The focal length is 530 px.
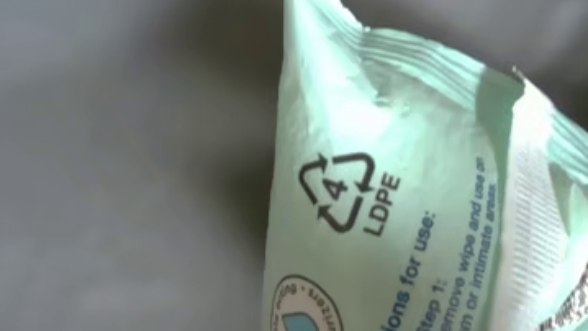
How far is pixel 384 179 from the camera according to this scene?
0.224 feet

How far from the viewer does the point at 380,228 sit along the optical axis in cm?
6.5

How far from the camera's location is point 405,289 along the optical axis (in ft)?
0.203

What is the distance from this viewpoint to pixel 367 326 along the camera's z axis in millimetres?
62

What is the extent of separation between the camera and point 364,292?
0.206 feet
